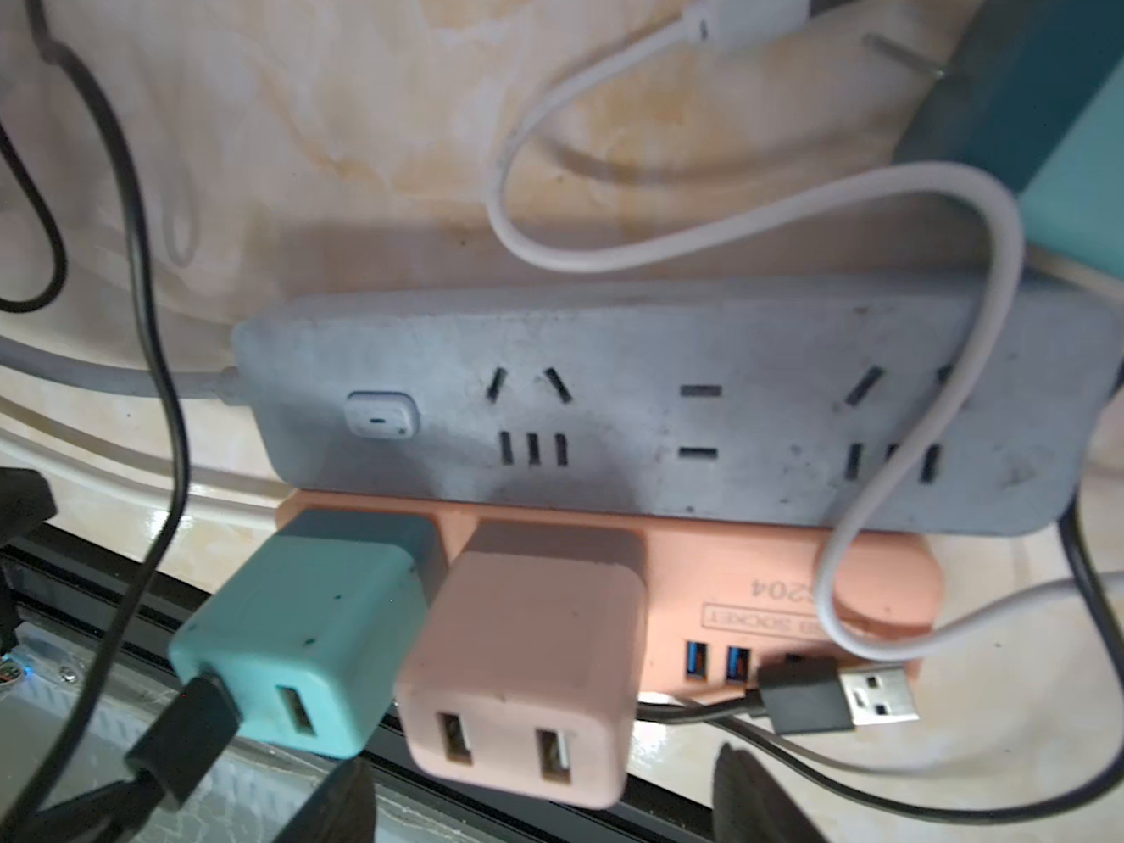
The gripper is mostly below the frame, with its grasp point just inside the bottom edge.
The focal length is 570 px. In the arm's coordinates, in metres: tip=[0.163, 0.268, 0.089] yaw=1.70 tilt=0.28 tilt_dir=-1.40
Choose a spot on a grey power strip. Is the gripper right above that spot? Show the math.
Grey power strip: pixel (671, 418)
Going straight down, the gripper lands at: (555, 765)
Gap right in the image ≈ 0.011 m
Gap up in the image ≈ 0.045 m
Image right, in the arm's axes = (cos(yaw), sin(yaw)) = (cos(1.70), sin(1.70)) = (-0.129, 0.992)
Image up, in the arm's axes = (-sin(yaw), cos(yaw)) = (-0.992, -0.129)
Move = gap right · image right + gap up · image up = 0.011 · (-0.129, 0.992) + 0.045 · (-0.992, -0.129) = (-0.046, 0.005) m
Target = tip + move = (0.163, 0.268) + (-0.046, 0.005) = (0.117, 0.273) m
Distance to move = √((-0.046)² + 0.005²) = 0.046 m
Lined up (within 0.02 m)? 0.046 ≥ 0.02, so no
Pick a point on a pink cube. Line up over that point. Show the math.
Pink cube: pixel (519, 674)
Going straight down, the gripper lands at: (555, 765)
Gap right in the image ≈ -0.008 m
Gap up in the image ≈ 0.014 m
Image right, in the arm's axes = (cos(yaw), sin(yaw)) = (cos(1.70), sin(1.70)) = (-0.129, 0.992)
Image up, in the arm's axes = (-sin(yaw), cos(yaw)) = (-0.992, -0.129)
Move = gap right · image right + gap up · image up = -0.008 · (-0.129, 0.992) + 0.014 · (-0.992, -0.129) = (-0.013, -0.010) m
Target = tip + move = (0.163, 0.268) + (-0.013, -0.010) = (0.150, 0.258) m
Distance to move = √((-0.013)² + (-0.010)²) = 0.016 m
Lined up before moving (within 0.02 m)? 0.016 < 0.02, so yes
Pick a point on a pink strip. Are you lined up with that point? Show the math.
Pink strip: pixel (759, 586)
Going straight down, the gripper lands at: (555, 765)
Gap right in the image ≈ 0.034 m
Gap up in the image ≈ 0.011 m
Image right, in the arm's axes = (cos(yaw), sin(yaw)) = (cos(1.70), sin(1.70)) = (-0.129, 0.992)
Image up, in the arm's axes = (-sin(yaw), cos(yaw)) = (-0.992, -0.129)
Move = gap right · image right + gap up · image up = 0.034 · (-0.129, 0.992) + 0.011 · (-0.992, -0.129) = (-0.015, 0.032) m
Target = tip + move = (0.163, 0.268) + (-0.015, 0.032) = (0.148, 0.300) m
Distance to move = √((-0.015)² + 0.032²) = 0.035 m
Lined up (within 0.02 m)? 0.035 ≥ 0.02, so no
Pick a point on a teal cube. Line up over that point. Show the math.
Teal cube: pixel (308, 647)
Going straight down, the gripper lands at: (555, 765)
Gap right in the image ≈ -0.049 m
Gap up in the image ≈ 0.011 m
Image right, in the arm's axes = (cos(yaw), sin(yaw)) = (cos(1.70), sin(1.70)) = (-0.129, 0.992)
Image up, in the arm's axes = (-sin(yaw), cos(yaw)) = (-0.992, -0.129)
Move = gap right · image right + gap up · image up = -0.049 · (-0.129, 0.992) + 0.011 · (-0.992, -0.129) = (-0.005, -0.050) m
Target = tip + move = (0.163, 0.268) + (-0.005, -0.050) = (0.158, 0.218) m
Distance to move = √((-0.005)² + (-0.050)²) = 0.050 m
Lined up before moving (within 0.02 m)? 0.050 ≥ 0.02, so no
